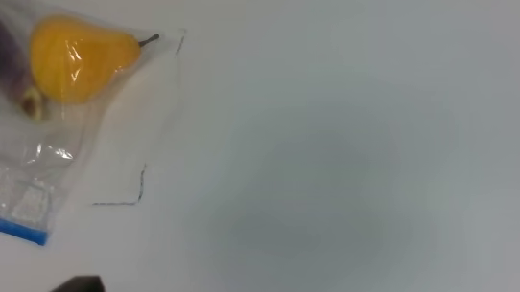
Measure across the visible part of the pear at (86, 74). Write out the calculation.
True span ≈ 7.1 cm
Edges: (80, 103), (97, 26)
Span in the image = √((97 − 80)² + (103 − 26)²) = 79 px
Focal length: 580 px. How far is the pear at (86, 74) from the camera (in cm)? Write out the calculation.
Depth = focal length × true span ÷ span in the image = 580 × 7.1 ÷ 79 = 52.1 cm
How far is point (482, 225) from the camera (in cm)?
46.0
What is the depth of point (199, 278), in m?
0.424
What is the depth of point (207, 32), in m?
0.615
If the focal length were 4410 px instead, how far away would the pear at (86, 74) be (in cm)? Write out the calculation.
Depth = focal length × true span ÷ span in the image = 4410 × 7.1 ÷ 79 = 396.3 cm
